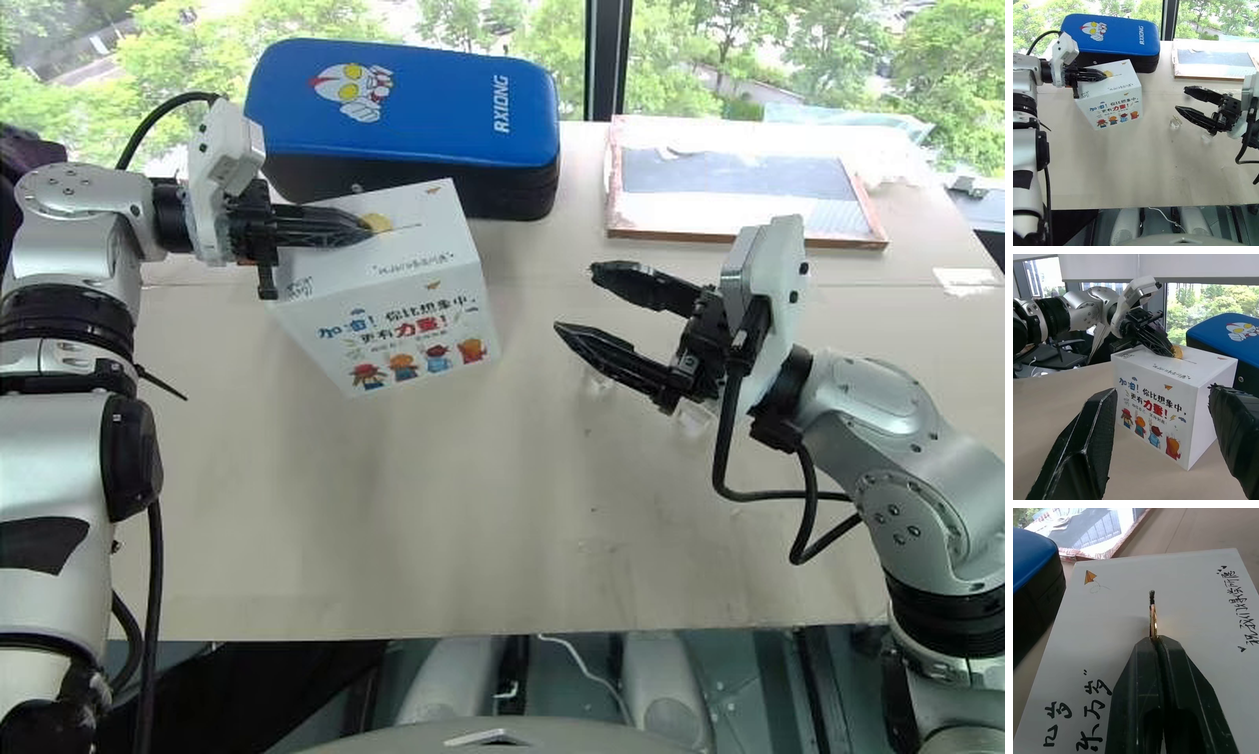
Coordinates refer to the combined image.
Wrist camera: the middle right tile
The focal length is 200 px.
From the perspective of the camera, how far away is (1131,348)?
35.4 centimetres

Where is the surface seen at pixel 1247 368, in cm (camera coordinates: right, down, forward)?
(21.9, -1.6, 38.6)

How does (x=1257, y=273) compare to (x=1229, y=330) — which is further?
(x=1257, y=273)

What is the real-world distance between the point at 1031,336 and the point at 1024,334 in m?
0.02

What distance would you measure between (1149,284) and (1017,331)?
0.19m

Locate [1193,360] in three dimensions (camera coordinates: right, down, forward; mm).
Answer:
(87, -24, 299)

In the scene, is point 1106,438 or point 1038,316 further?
point 1038,316

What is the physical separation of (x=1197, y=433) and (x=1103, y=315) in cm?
25.6

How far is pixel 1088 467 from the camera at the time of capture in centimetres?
6.2

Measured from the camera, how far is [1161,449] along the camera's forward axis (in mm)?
314

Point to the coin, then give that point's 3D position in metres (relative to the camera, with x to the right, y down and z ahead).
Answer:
[1177,352], at (0.066, -0.039, 0.321)

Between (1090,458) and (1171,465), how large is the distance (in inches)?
10.92

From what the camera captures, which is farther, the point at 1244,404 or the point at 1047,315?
the point at 1047,315

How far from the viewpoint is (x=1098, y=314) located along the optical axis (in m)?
0.37

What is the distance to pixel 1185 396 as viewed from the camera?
0.821 feet

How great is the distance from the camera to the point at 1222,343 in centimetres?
43.5

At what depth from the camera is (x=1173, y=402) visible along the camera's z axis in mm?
266

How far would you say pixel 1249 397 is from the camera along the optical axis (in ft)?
0.26
